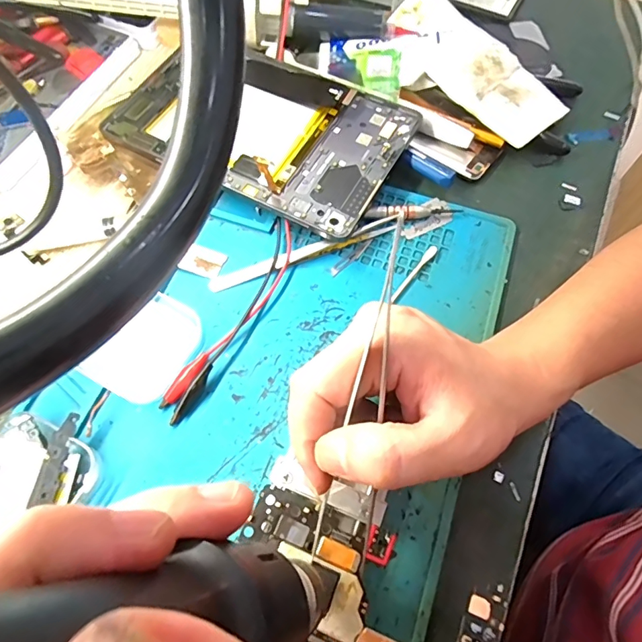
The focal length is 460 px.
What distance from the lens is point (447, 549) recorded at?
0.24 meters

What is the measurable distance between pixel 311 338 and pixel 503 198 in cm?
17.6

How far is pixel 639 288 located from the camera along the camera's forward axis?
24.4cm

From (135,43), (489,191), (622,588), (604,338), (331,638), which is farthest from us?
(135,43)

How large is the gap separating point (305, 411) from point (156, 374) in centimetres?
12.4

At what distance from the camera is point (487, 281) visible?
1.000 ft

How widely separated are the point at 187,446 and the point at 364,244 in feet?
0.57

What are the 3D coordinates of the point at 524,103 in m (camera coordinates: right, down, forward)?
(0.155, -0.166, 0.352)

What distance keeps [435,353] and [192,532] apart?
113 millimetres

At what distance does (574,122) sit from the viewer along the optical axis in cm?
36.3

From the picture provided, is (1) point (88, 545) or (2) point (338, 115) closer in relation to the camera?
(1) point (88, 545)

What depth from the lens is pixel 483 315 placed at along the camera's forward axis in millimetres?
293

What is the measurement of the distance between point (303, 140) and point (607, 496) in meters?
0.44

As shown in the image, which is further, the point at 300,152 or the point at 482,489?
the point at 300,152

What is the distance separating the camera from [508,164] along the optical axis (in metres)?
0.35

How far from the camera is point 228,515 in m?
0.11

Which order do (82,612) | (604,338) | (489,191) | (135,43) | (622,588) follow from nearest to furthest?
(82,612), (604,338), (622,588), (489,191), (135,43)

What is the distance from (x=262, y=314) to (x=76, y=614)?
22.8cm

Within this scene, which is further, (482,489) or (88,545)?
(482,489)

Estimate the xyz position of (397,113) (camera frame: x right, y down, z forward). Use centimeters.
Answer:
(5.7, -15.5, 34.5)

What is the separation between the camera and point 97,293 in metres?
0.09

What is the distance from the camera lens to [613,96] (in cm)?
37.7

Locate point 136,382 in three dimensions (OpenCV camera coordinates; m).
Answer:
(-0.105, 0.035, 0.262)
